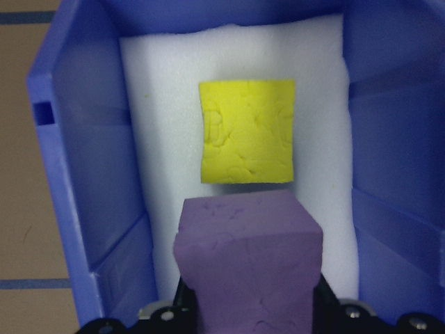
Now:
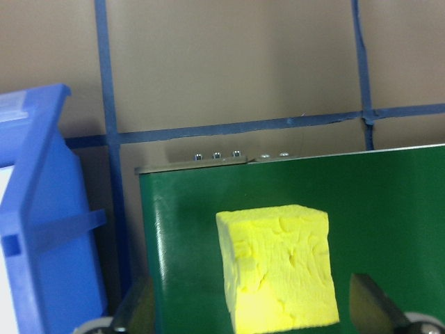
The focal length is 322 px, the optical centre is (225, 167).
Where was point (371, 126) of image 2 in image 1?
out of view
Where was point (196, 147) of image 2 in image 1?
out of view
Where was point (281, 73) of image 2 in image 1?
out of view
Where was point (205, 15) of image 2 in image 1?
out of view
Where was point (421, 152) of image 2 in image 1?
out of view
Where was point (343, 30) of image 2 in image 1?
out of view
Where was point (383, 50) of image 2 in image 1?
out of view
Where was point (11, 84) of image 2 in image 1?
out of view
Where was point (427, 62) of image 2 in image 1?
out of view
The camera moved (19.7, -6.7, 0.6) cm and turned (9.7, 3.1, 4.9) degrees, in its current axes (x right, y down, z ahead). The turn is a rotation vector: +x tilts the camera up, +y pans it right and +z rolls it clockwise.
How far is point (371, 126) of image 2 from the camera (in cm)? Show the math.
In image 1: out of view, so can't triangulate
Depth: about 30.5 cm
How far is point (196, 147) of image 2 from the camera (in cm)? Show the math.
In image 1: out of view, so can't triangulate
Depth: about 29.5 cm
